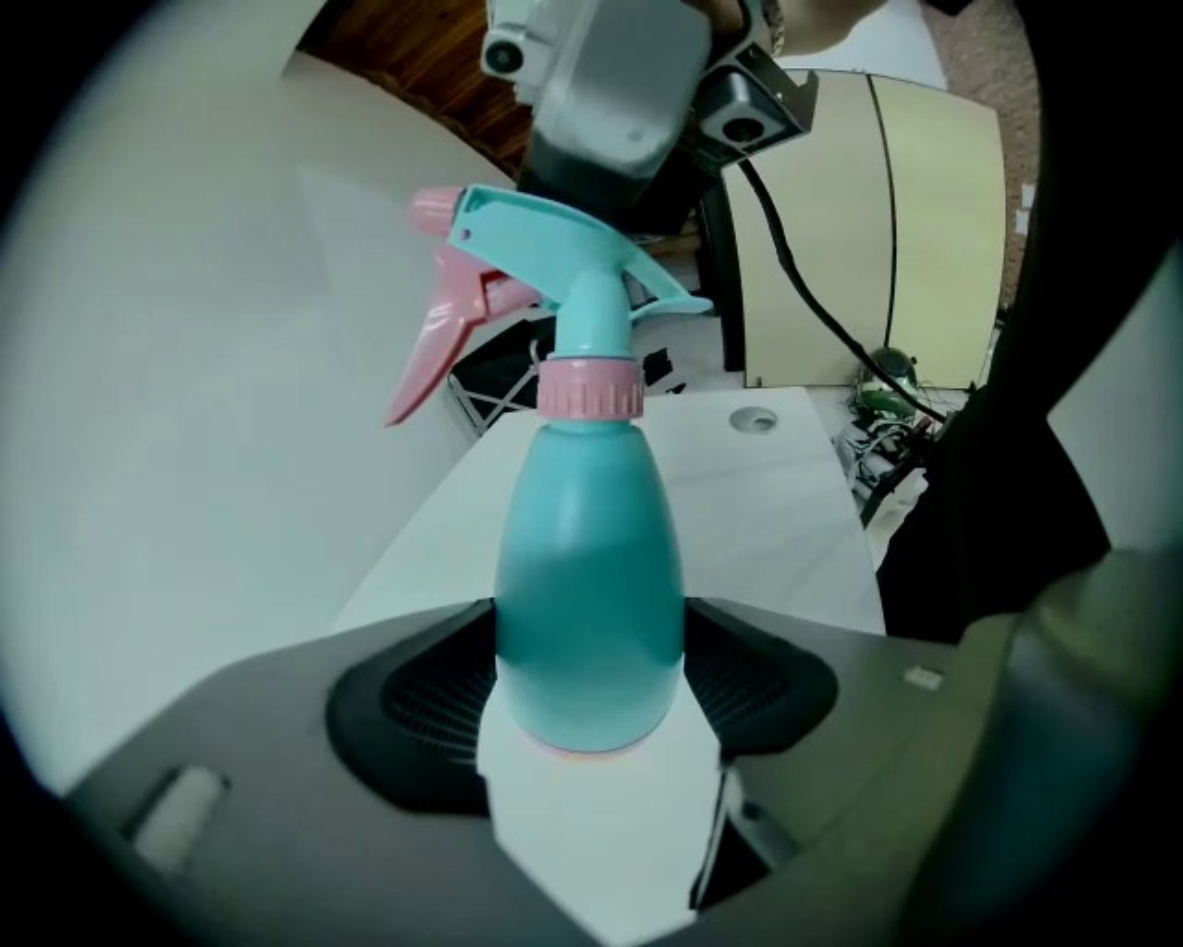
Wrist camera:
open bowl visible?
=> No
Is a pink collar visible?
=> Yes
